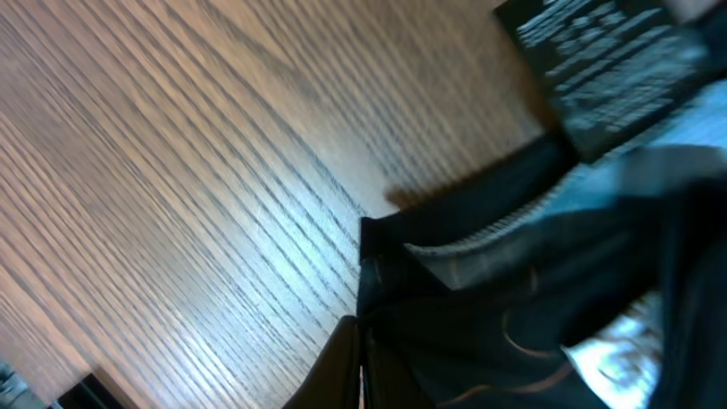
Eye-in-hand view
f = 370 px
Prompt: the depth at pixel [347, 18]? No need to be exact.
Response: roughly 0.11 m

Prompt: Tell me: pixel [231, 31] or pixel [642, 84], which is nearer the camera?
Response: pixel [642, 84]

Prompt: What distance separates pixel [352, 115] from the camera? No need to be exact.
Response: roughly 0.12 m

